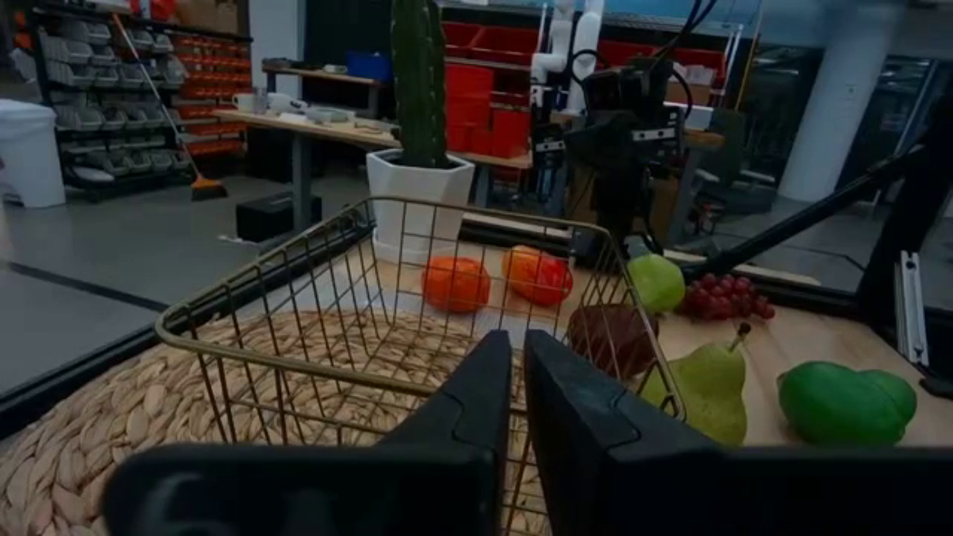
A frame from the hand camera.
Is the green pear at column 709, row 369 positioned less than 600 mm from the arm's fingertips? Answer yes or no.
Answer:
yes
Does the basket at column 338, row 350 appear on the left or right relative to the tool tip?
Answer:
Left, I think.
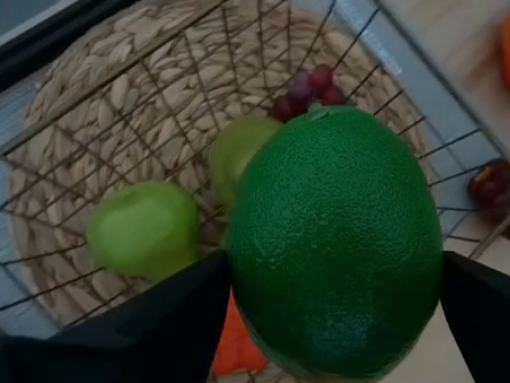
Is the green fruit at column 335, row 233 positioned less than 10 mm from the arm's fingertips? Answer yes or no.
Answer:
no
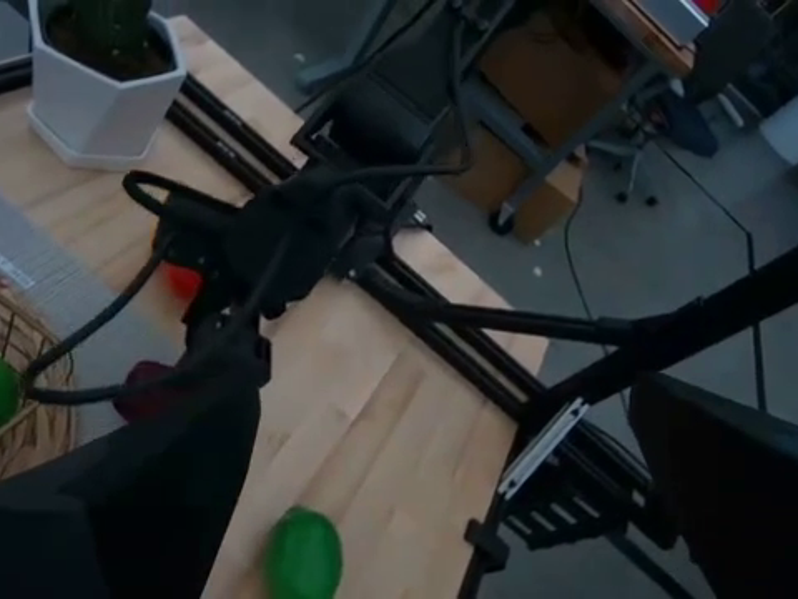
Is the green fruit at column 305, row 551 positioned less than 200 mm from the arm's fingertips? Answer yes or no.
Answer:
no
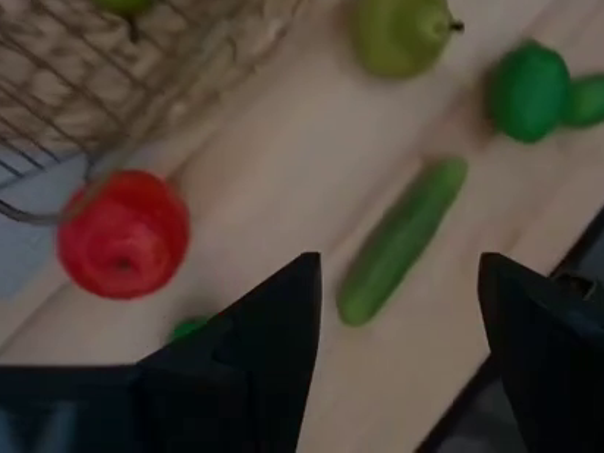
Is the basket at column 22, row 71 positioned less than 100 mm from the arm's fingertips? Answer yes or no.
Answer:
no
